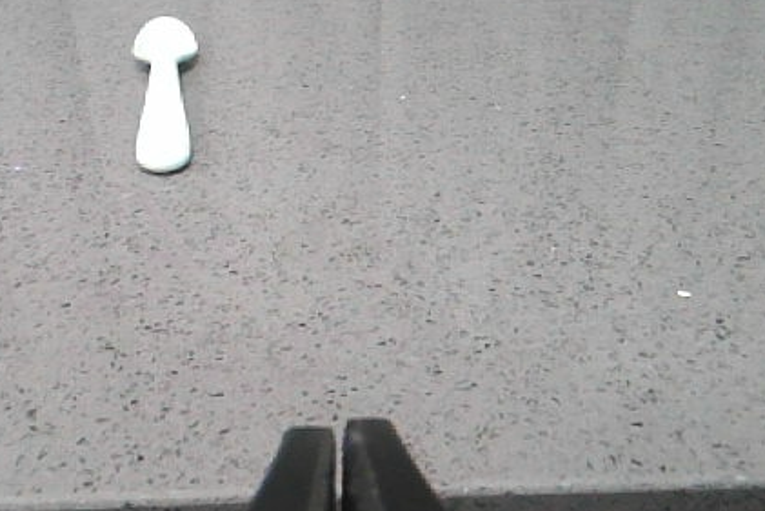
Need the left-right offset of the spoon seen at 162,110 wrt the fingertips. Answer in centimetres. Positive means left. 6.8
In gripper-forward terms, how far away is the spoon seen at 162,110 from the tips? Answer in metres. 0.287
